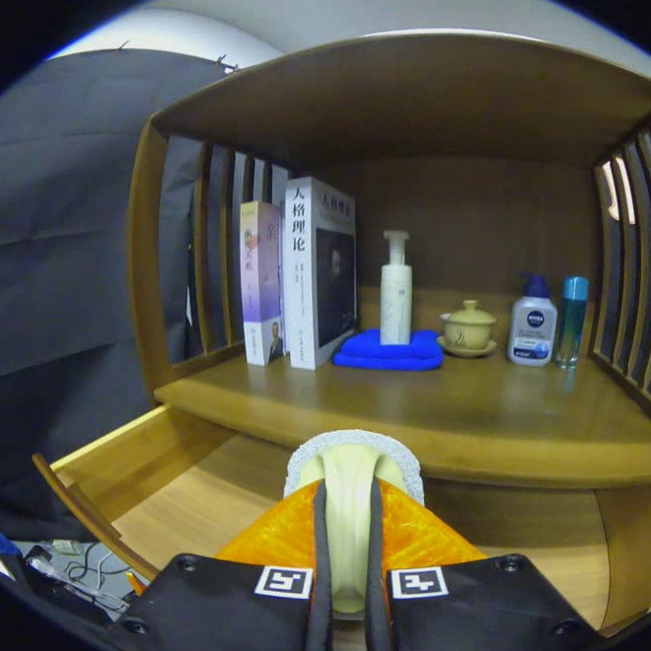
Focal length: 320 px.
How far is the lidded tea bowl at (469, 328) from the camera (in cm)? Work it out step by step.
Actual span: about 7.2 cm
Edge pixels: (441, 327), (494, 329)
Span in pixels = sqrt((494 - 441)^2 + (329 - 327)^2) = 53 px
Distance from the camera = focal length * actual span / span in pixels = 320 * 7.2 / 53 = 43.5 cm
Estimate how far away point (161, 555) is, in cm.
19.2
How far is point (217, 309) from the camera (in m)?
0.417
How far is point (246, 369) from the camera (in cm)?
39.0
